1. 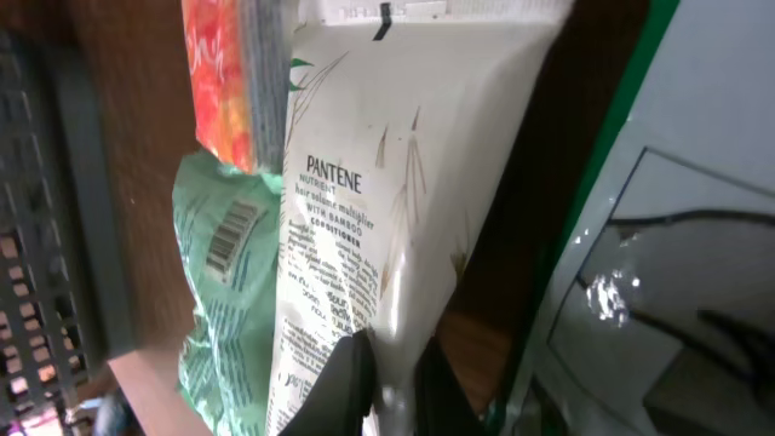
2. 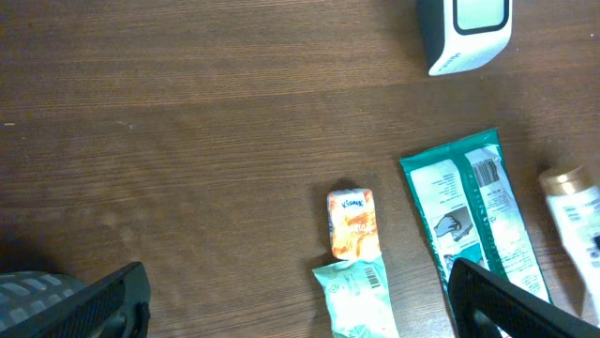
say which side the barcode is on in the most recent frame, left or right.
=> Right.
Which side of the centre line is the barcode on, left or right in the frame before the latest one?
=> Left.
